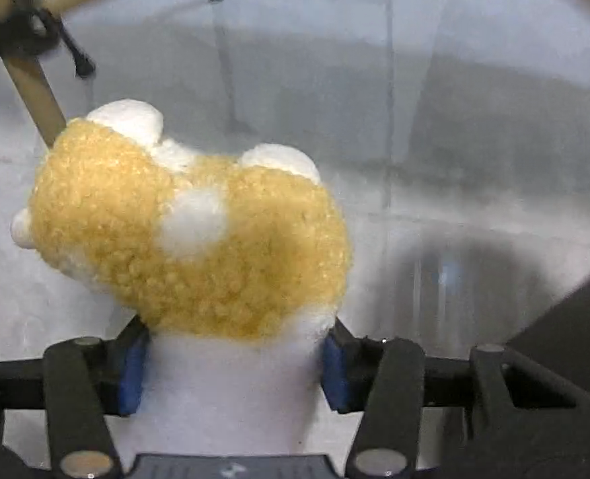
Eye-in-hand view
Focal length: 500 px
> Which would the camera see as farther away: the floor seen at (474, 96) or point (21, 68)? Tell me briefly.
The floor seen at (474, 96), it's more distant.
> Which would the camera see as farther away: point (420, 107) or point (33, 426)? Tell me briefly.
Point (420, 107), it's more distant.
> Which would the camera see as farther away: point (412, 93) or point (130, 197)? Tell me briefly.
Point (412, 93), it's more distant.
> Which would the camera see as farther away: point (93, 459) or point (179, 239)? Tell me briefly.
Point (179, 239), it's more distant.
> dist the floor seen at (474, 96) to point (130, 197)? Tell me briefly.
Somewhere around 57.5 cm.
